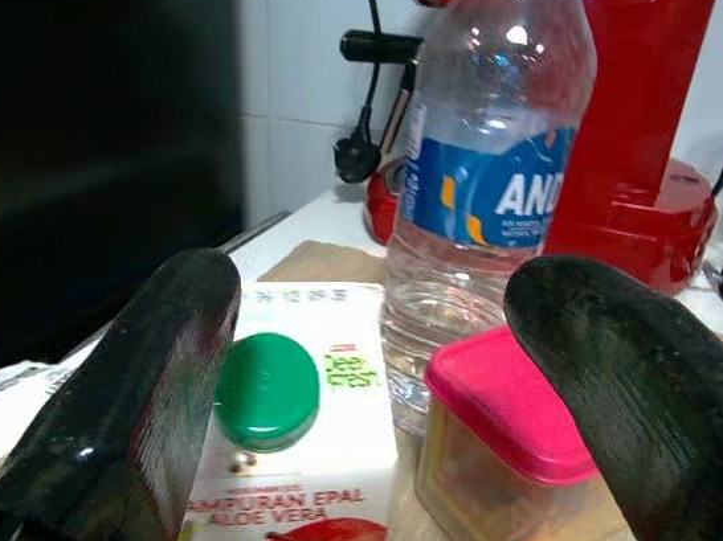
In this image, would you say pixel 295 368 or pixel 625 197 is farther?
pixel 625 197

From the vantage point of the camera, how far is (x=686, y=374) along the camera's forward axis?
0.212 feet

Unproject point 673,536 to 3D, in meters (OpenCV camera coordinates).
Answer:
(0.038, 0.033, 0.068)

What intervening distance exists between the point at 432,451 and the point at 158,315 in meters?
0.150

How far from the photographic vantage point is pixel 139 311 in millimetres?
72

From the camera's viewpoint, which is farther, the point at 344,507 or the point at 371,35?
the point at 371,35

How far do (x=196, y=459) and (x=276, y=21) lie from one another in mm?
613

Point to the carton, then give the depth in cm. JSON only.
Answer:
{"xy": [268, 390], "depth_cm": 12.8}

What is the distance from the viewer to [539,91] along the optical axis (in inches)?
6.69

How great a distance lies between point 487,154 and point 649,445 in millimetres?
121

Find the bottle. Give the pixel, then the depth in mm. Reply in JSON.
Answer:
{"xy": [490, 166], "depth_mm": 175}

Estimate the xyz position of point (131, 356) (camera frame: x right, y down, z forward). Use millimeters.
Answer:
(-28, 10, 64)

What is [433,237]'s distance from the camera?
192 millimetres

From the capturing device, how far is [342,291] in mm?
155

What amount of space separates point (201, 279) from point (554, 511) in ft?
0.460

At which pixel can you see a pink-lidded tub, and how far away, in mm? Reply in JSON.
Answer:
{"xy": [493, 470], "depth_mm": 169}

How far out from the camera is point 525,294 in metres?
0.099

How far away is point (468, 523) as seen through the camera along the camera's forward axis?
19.2 cm

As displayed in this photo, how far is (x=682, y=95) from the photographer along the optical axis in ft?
1.078

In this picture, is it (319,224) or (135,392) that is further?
(319,224)
